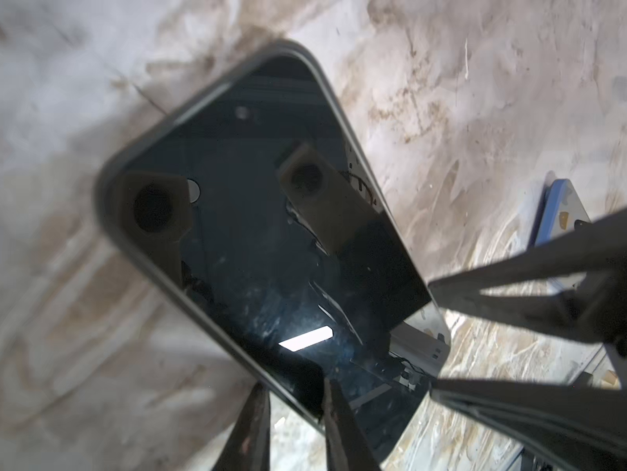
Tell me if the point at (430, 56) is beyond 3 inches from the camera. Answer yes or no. yes
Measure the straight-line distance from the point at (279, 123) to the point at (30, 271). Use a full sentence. Measured point to point, the point at (279, 123) and the point at (30, 271) are 2.9 inches apart.
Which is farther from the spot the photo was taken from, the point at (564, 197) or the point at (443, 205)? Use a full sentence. Measured from the camera, the farther of the point at (564, 197) and the point at (443, 205) is the point at (564, 197).
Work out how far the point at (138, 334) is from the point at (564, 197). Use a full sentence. Measured in 3D, the distance from the point at (138, 334) to the point at (564, 197) is 11.6 inches.
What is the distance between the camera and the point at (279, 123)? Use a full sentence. The range from the camera to the point at (279, 123) is 3.2 inches.
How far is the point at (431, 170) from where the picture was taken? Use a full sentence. The range from the camera to the point at (431, 170) is 5.5 inches.
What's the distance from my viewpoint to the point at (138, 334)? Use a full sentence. In this image, the depth of the point at (138, 334) is roughly 2.8 inches.
